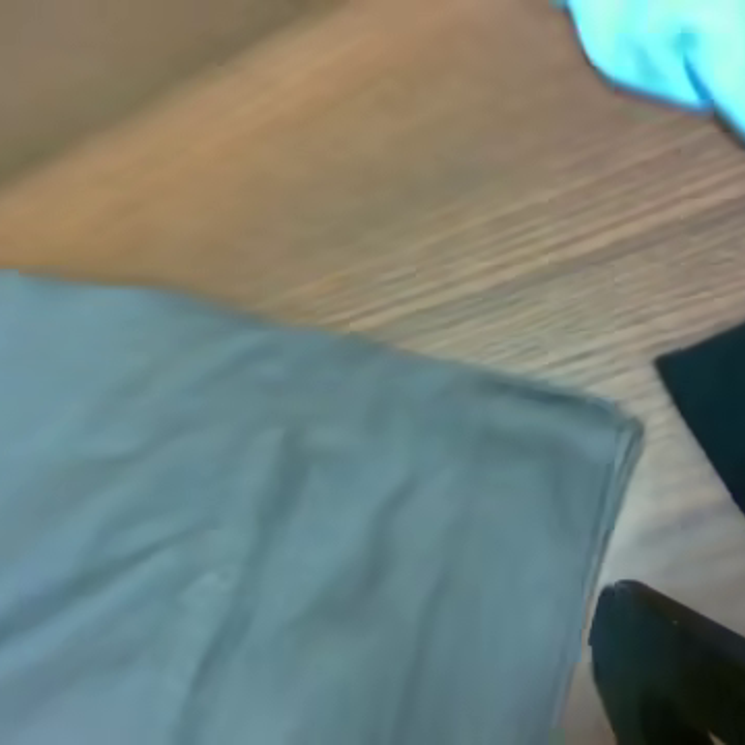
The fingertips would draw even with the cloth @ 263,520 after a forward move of 5.1in.
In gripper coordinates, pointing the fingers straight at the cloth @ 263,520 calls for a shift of 0.2in left and 3.2in down.
